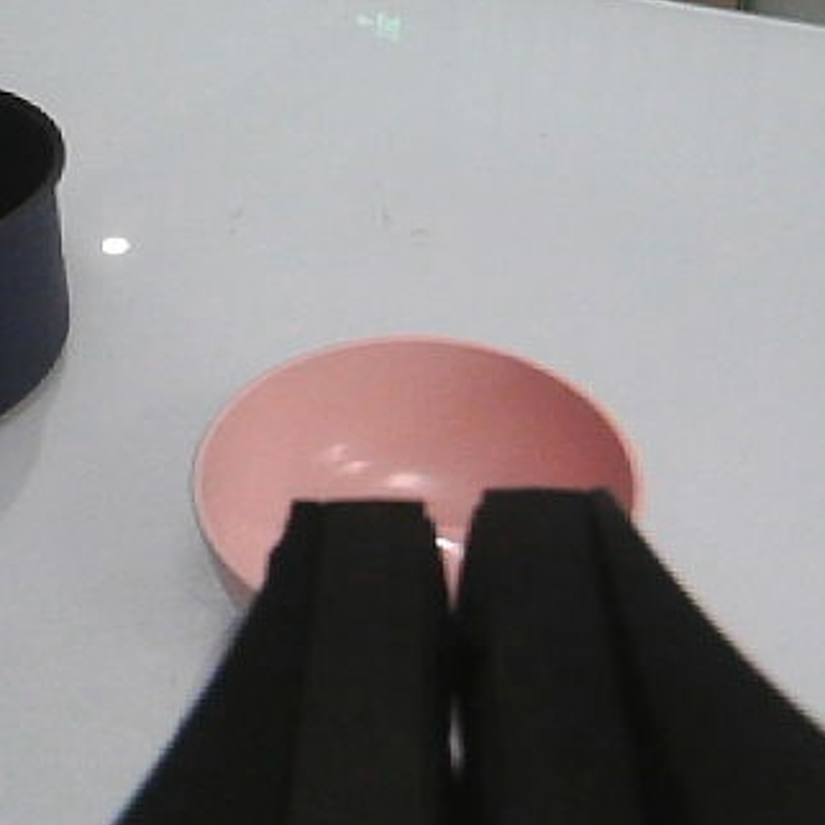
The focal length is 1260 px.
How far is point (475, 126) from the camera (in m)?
0.723
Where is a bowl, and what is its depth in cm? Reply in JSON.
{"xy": [426, 418], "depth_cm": 44.0}
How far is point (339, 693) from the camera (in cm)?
8.4
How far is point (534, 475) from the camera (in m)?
0.438
